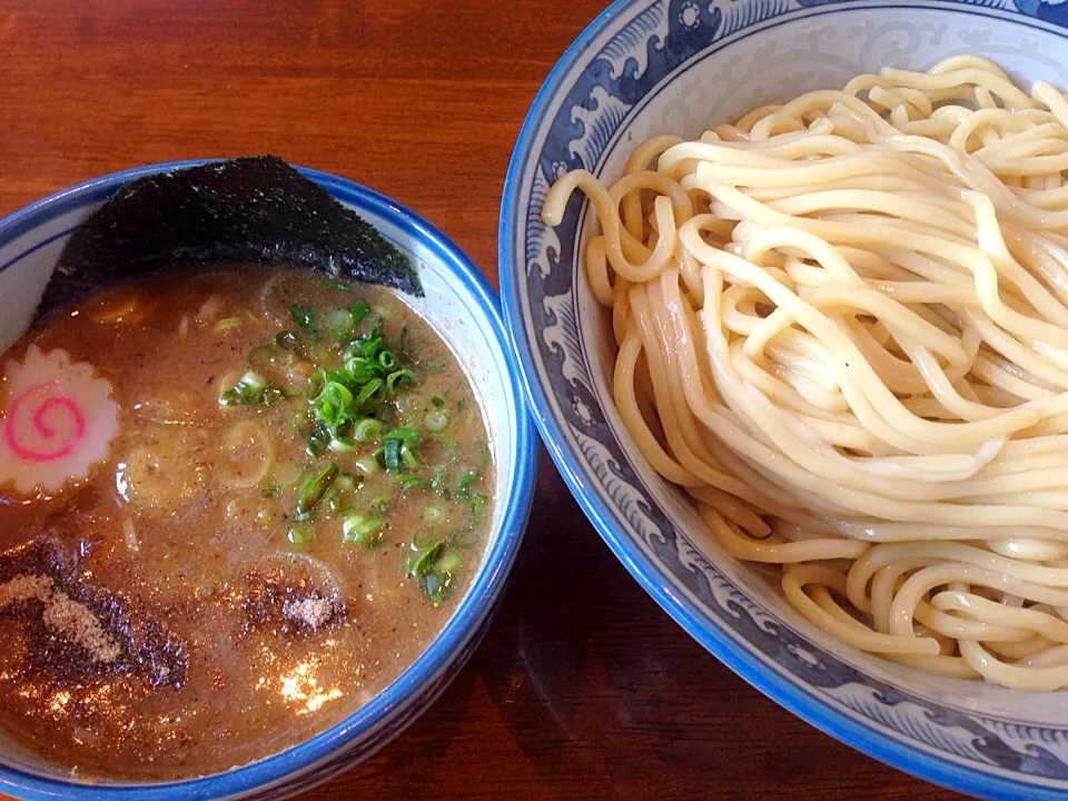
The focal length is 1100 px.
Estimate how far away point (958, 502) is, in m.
0.243
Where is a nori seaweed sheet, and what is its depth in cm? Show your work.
Pixel: (226, 229)
Endpoints: (69, 239), (406, 256)
Apparent span = sqrt((406 - 69)^2 + (256 - 239)^2) = 337 px
True span: about 8.5 cm
Depth = focal length * true span / apparent span = 1100 * 8.5 / 337 = 27.7 cm
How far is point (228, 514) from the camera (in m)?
0.257
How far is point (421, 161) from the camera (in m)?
0.339
